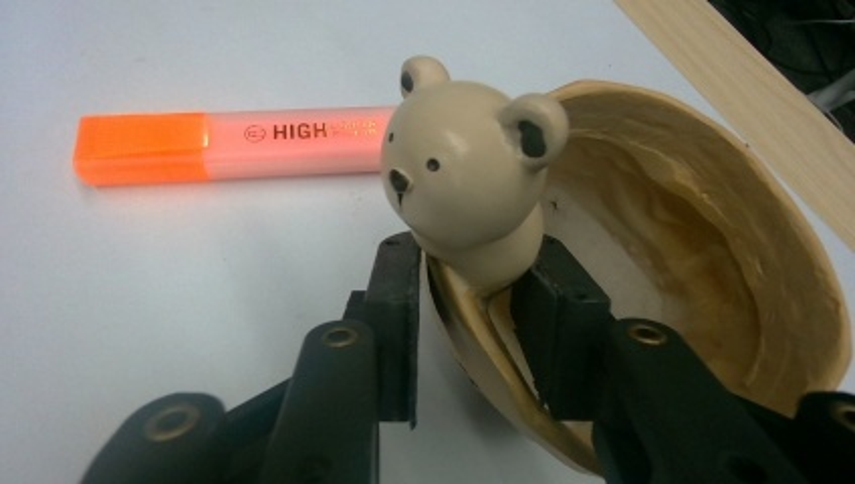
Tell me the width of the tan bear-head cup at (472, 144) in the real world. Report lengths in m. 0.026 m
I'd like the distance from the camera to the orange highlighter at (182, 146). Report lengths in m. 0.147 m
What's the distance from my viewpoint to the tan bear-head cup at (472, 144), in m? 0.065 m
